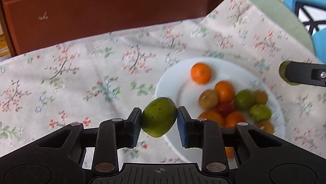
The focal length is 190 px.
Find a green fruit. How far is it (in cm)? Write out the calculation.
Position in the image: (159, 117)
Edge pixels: (145, 133), (172, 100)
Size in pixels = sqrt((172 - 145)**2 + (133 - 100)**2) = 43 px
Actual size ~ 3.3 cm
Distance = focal length * actual size / size in pixels = 190 * 3.3 / 43 = 14.6 cm
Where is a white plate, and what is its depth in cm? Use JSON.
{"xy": [175, 83], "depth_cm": 27.0}
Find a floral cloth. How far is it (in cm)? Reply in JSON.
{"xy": [58, 73], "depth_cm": 25.4}
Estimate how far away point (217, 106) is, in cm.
24.4
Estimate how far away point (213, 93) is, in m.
0.245
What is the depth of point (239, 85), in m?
0.297
